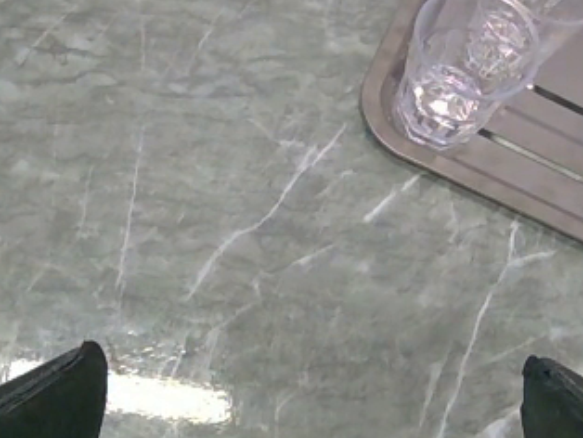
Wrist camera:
Q: Say the depth of pixel (539,97).
A: Somewhere near 43.5 cm.
Q: Find the distance between pixel (452,164) and the camera.
A: Estimated at 40.6 cm.
Q: So how far away from us is pixel (13,193) in this picture?
A: Approximately 37.4 cm.
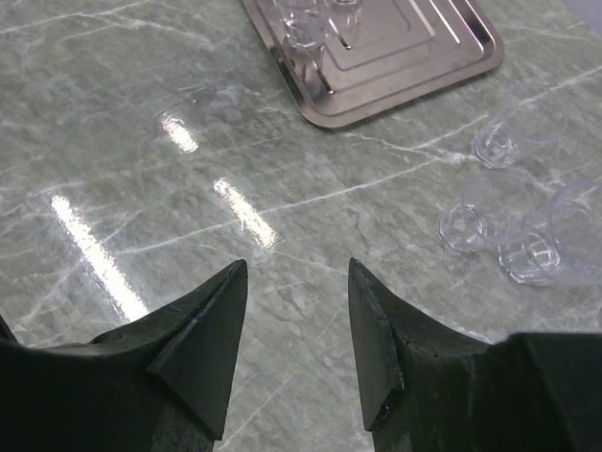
Q: Say the depth of pixel (497,280).
A: Somewhere near 36.1 cm.
Q: Find the distance between pixel (105,416) and the camera.
A: Estimated at 5.6 cm.
Q: So how far away from us is pixel (273,399) in this picture?
A: Approximately 32.2 cm.
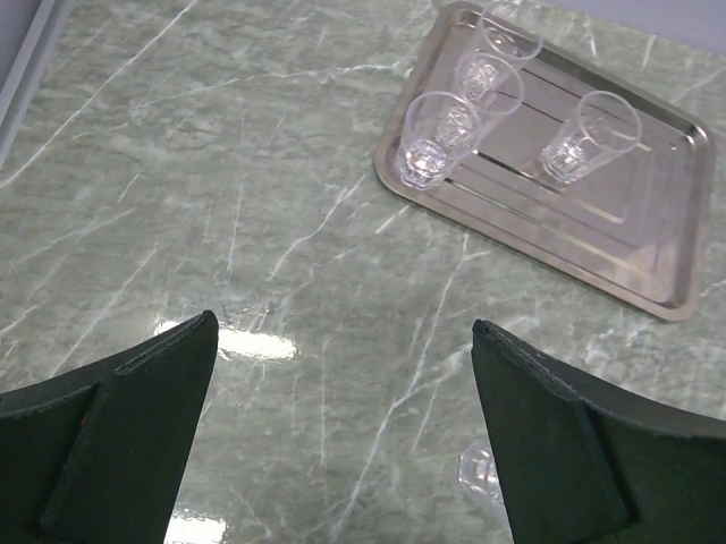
Q: Say the depth of pixel (84,524).
A: Somewhere near 8.1 cm.
Q: Find the distance between pixel (649,139) and the camera.
A: Estimated at 49.4 cm.
Q: So how far away from us is pixel (324,113) in this picture?
A: Approximately 42.4 cm.
